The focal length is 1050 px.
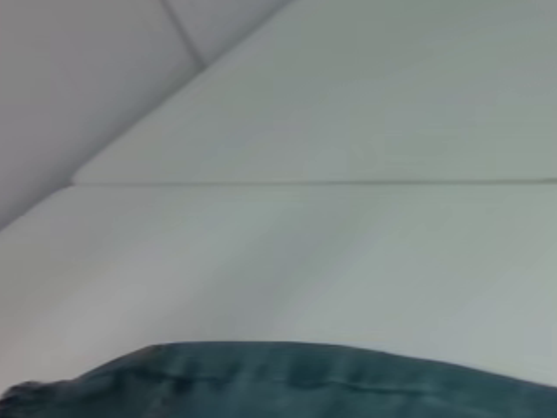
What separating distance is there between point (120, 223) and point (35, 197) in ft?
0.57

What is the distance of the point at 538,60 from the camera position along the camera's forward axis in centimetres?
67.4

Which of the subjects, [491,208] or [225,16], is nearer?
[491,208]

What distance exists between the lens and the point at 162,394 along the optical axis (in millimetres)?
512

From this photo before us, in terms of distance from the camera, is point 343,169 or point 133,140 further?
point 133,140

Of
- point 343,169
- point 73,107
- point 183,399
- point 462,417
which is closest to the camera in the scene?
point 462,417

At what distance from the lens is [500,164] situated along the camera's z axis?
57.7cm

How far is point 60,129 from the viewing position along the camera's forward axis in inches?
37.66

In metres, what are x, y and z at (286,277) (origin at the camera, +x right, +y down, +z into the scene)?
(0.004, 0.039, 0.595)

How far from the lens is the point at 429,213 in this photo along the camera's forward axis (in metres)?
0.57

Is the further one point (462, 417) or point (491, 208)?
point (491, 208)

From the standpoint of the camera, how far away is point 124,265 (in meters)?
0.74

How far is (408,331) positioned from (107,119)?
0.56 m

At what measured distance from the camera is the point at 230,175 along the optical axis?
77.9 cm

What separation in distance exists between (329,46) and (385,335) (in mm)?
480

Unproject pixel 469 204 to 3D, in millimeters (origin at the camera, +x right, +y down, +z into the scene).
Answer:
(102, -2, 556)

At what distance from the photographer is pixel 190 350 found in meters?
0.53

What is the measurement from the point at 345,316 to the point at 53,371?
0.21 meters

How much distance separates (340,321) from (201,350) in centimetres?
7.0

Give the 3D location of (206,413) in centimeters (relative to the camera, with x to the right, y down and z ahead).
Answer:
(-3.2, 9.2, 48.2)

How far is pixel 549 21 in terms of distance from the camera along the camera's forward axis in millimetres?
719

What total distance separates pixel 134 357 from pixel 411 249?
0.15 metres

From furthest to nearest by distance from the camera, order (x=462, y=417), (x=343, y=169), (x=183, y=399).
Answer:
(x=343, y=169)
(x=183, y=399)
(x=462, y=417)
